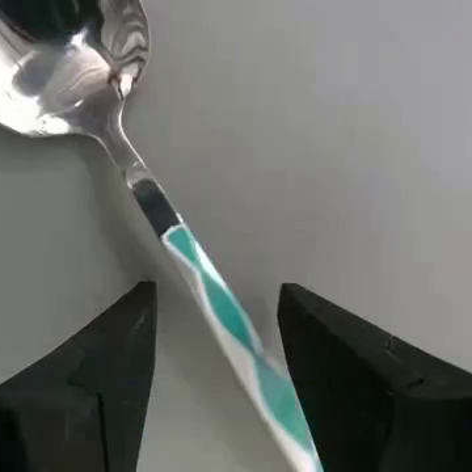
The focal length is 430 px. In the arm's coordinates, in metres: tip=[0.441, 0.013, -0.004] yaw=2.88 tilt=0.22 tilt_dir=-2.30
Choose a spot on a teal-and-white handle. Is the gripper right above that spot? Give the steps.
Teal-and-white handle: at (203, 281)
Where the gripper would land: (229, 304)
Offset right in the image ≈ -0.008 m
Offset up in the image ≈ 0.009 m
Image right, in the arm's axes = (cos(yaw), sin(yaw)) = (cos(2.88), sin(2.88)) = (-0.966, 0.259)
Image up, in the arm's axes = (-sin(yaw), cos(yaw)) = (-0.259, -0.966)
Move = offset right × image right + offset up × image up = -0.008 × (-0.966, 0.259) + 0.009 × (-0.259, -0.966) = (0.005, -0.011) m
Target = tip + move = (0.441, 0.013) + (0.005, -0.011) = (0.446, 0.002) m
Distance to move = √(0.005² + (-0.011)²) = 0.012 m
Lined up (within 0.02 m)? 0.012 < 0.02, so yes
